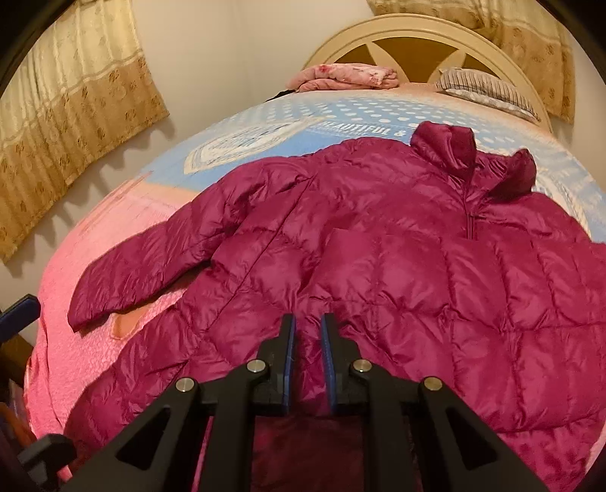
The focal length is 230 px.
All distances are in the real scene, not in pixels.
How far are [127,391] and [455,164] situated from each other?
40.4 centimetres

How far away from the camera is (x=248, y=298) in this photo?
6.00 inches

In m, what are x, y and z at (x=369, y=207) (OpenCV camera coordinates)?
(0.059, -0.049, 0.202)

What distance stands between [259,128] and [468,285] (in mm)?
619

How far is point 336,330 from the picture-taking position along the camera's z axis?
3.87 inches

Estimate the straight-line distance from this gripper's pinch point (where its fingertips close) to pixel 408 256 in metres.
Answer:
0.08

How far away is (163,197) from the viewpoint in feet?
1.19

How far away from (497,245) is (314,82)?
123.1cm

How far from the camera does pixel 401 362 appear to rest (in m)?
0.10

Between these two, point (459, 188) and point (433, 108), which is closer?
point (459, 188)

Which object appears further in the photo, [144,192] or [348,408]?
[144,192]

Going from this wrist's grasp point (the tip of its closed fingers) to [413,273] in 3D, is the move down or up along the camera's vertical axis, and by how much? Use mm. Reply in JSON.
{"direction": "up", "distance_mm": 29}

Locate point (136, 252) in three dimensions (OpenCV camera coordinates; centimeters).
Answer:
(-21.7, -1.0, 24.0)

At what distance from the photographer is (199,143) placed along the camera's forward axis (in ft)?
1.97

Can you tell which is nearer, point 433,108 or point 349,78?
point 433,108

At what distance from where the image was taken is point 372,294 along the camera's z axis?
126 mm

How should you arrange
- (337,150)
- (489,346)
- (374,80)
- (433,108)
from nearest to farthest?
1. (489,346)
2. (337,150)
3. (433,108)
4. (374,80)

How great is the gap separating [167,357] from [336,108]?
726 mm

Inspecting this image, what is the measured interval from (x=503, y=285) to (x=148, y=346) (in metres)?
0.28

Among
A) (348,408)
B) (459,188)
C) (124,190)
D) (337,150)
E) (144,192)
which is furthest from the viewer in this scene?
(124,190)

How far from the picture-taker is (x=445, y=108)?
0.57m

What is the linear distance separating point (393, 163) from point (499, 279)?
178 millimetres

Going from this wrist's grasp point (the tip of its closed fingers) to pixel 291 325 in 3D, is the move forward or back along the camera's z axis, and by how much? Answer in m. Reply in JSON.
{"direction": "back", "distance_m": 0.025}

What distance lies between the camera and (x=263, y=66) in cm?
150.0

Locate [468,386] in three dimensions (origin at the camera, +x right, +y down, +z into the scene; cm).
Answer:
(8.3, 6.4, 8.2)

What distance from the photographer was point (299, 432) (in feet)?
0.30

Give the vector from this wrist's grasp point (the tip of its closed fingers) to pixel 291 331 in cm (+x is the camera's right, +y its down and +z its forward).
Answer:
(-0.7, -0.5, -3.0)
